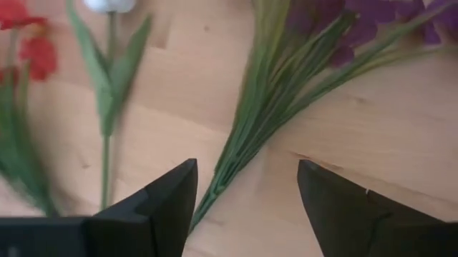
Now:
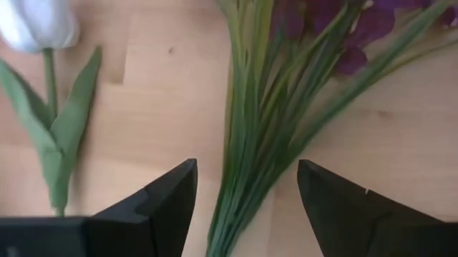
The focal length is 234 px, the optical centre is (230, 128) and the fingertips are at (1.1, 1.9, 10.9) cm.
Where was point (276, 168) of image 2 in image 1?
[273, 128]
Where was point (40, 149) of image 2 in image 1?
[98, 89]
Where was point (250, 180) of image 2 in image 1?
[251, 133]
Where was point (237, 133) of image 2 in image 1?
[247, 99]
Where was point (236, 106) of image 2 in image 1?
[250, 77]
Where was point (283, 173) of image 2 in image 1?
[277, 133]
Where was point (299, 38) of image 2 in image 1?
[307, 35]
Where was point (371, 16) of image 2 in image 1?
[360, 25]
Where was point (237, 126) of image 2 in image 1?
[248, 93]
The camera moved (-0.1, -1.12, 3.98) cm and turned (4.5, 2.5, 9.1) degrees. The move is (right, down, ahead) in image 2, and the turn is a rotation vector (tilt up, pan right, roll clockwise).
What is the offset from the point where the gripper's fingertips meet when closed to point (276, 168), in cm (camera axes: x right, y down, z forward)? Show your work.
In image 1: (273, 128)
Lens distortion: small
Without the rotation = (273, 128) rotated by (-4.5, -2.5, -9.1) degrees = (264, 140)
Disparity in y = 140 - 168 = -28 px
Pixels from centre = 140 - 128 = 12 px
Depth = (focal length · move down - pixels from centre · move ahead) / disparity = (234 · (-1.12) - 12 · 3.98) / (-28) = (-262.08 - 47.76) / (-28) = -309.84 / (-28) = 11.1 cm
Right of the camera = (x - centre x) · depth / focal length = (276 - 230) · 11.1 / 234 = 2.2 cm
Down from the camera = (y - centre y) · depth / focal length = (168 - 128) · 11.1 / 234 = 1.9 cm
Offset = (right, down, depth) - fingertips = (2.2, 1.9, 11.1) - (1.1, 1.9, 10.9) = (1.1, 0.0, 0.2) cm
If I closed now, would that point be between the fingertips? yes
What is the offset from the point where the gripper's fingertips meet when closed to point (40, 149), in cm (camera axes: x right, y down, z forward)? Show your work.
In image 1: (98, 89)
Lens distortion: small
Without the rotation = (98, 89) rotated by (-4.5, -2.5, -9.1) degrees = (82, 129)
Disparity in x = 82 - 40 = 42 px
Pixels from centre = 82 - 230 = -148 px
Depth = (focal length · move right - pixels from centre · move ahead) / disparity = (234 · (-0.1) - (-148) · 3.98) / 42 = (-23.4 - (-589.04)) / 42 = 565.64 / 42 = 13.5 cm
Right of the camera ≈ -11.1 cm
Down from the camera ≈ 1.3 cm
Offset = (right, down, depth) - fingertips = (-11.1, 1.3, 13.5) - (1.1, 1.9, 10.9) = (-12.2, -0.6, 2.6) cm
If I closed now, would that point be between the fingertips? no
